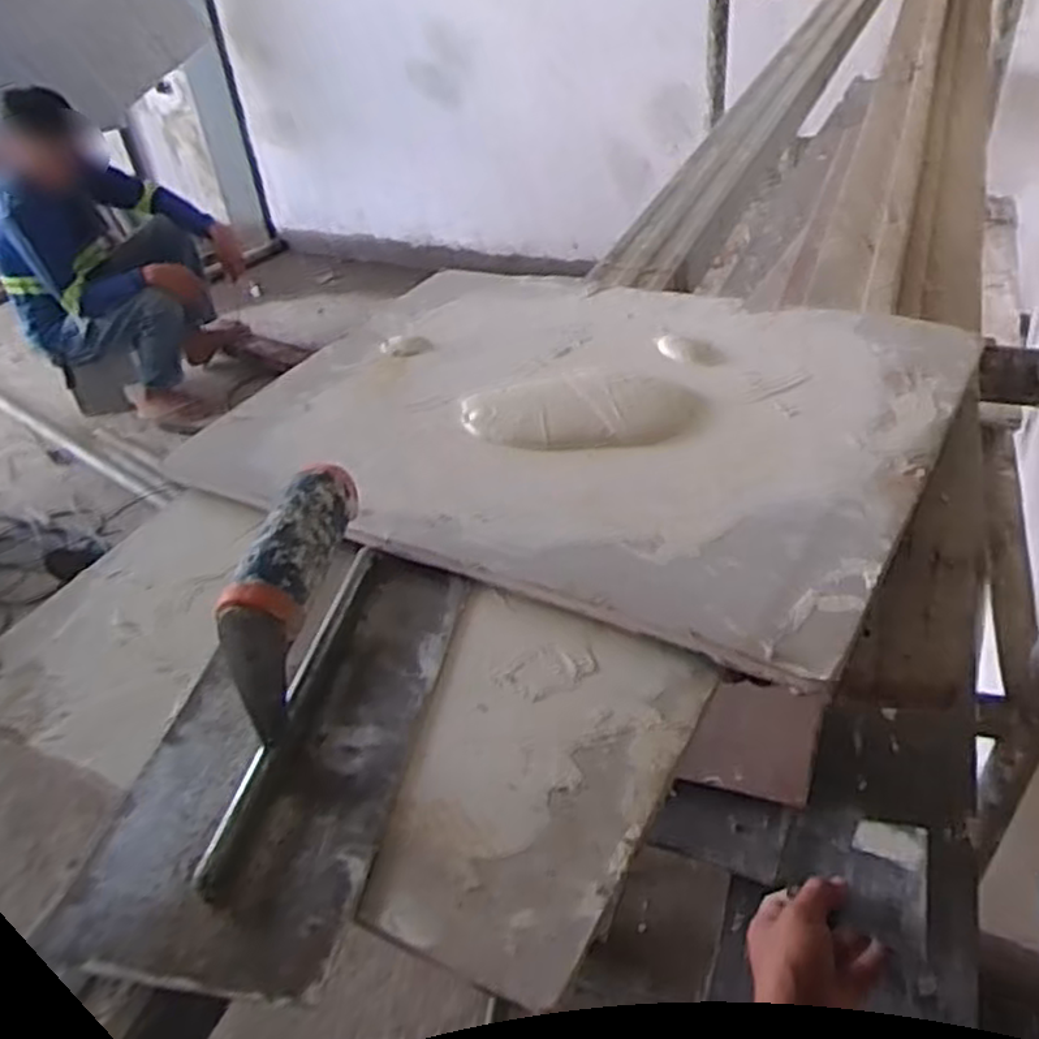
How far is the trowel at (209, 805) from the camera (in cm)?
40.7
